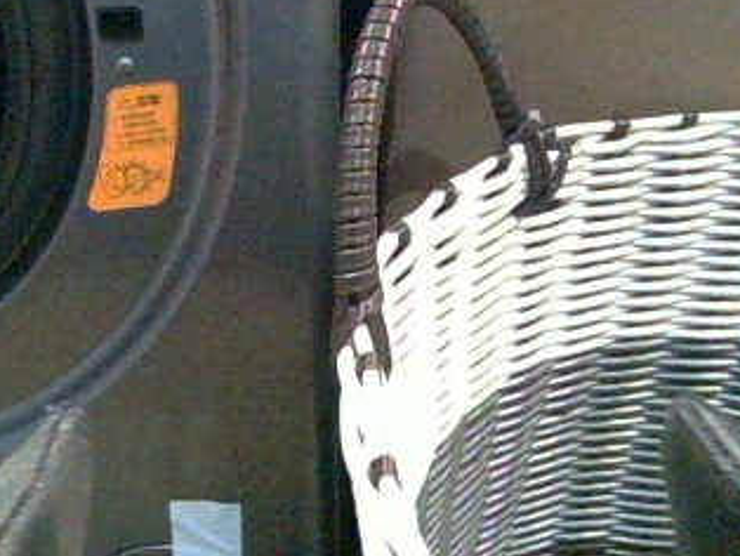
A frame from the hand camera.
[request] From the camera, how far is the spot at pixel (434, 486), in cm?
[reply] around 44.1cm
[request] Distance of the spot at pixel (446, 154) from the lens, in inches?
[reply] around 17.2in
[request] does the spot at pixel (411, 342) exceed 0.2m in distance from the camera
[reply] yep
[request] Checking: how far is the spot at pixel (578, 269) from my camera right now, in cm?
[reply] around 43.4cm
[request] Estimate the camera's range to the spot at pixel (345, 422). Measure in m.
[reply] around 0.238m
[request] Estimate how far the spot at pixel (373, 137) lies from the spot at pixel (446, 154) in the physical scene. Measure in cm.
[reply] around 18.6cm
